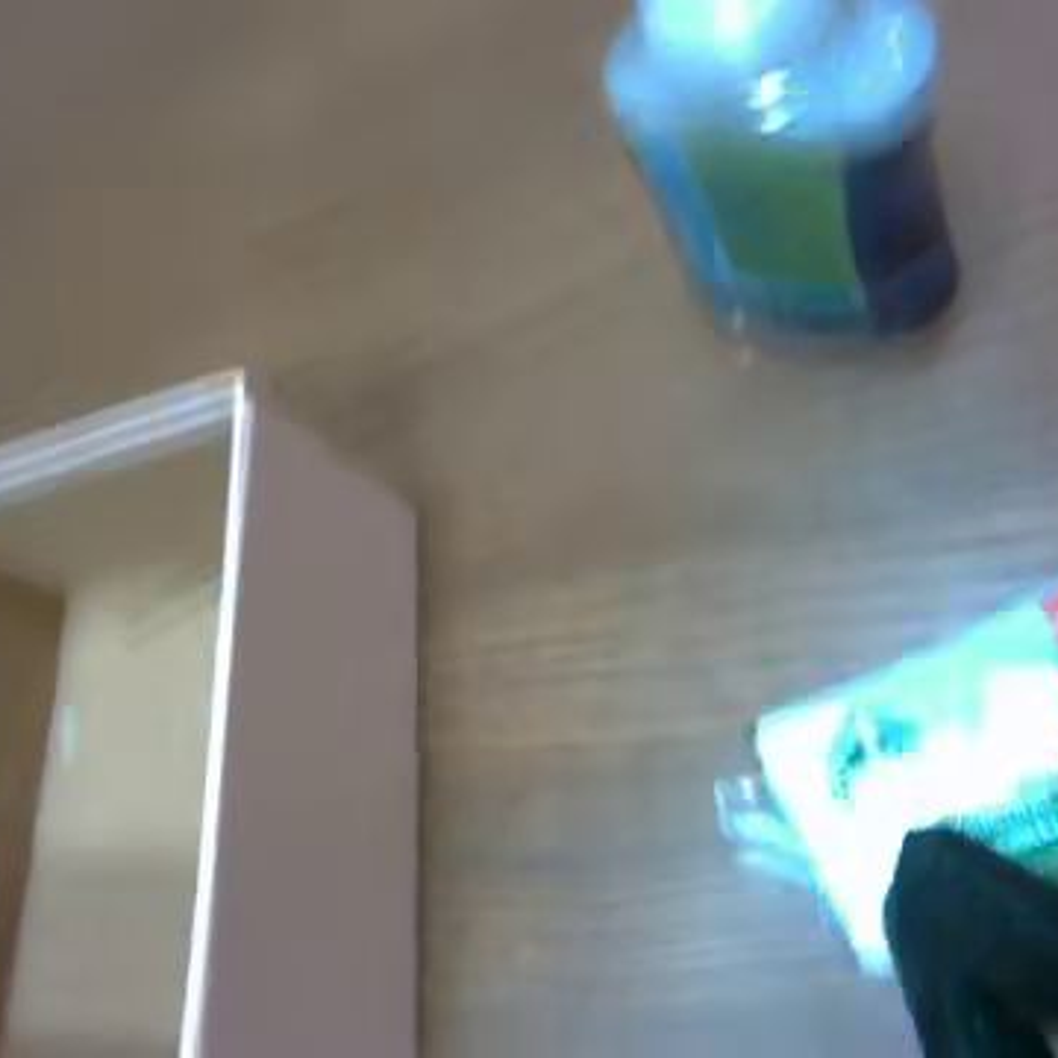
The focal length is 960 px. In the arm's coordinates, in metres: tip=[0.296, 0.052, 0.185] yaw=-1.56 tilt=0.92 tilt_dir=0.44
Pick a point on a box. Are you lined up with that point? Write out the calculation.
Box: at (116, 686)
Going straight down, the gripper lands at: (770, 898)
Gap right in the picture ≈ -0.256 m
Gap up in the picture ≈ 0.083 m
Picture right, in the arm's axes = (cos(yaw), sin(yaw)) = (cos(-1.56), sin(-1.56)) = (0.011, -1.000)
Picture up, in the arm's axes = (-sin(yaw), cos(yaw)) = (1.000, 0.011)
Move = gap right * picture right + gap up * picture up = -0.256 * (0.011, -1.000) + 0.083 * (1.000, 0.011) = (0.080, 0.257) m
Goal = tip + move = (0.296, 0.052) + (0.080, 0.257) = (0.376, 0.309) m
Length of the move = sqrt(0.080^2 + 0.257^2) = 0.269 m
Lined up (within 0.02 m)? 0.269 >= 0.02, so no
